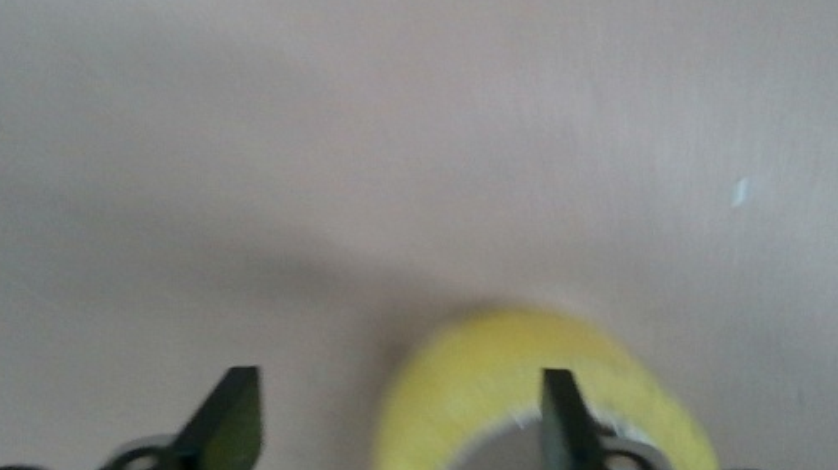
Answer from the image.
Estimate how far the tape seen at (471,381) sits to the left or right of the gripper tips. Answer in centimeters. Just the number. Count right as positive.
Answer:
+2.0
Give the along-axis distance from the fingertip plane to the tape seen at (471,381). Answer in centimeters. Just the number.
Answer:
3.8
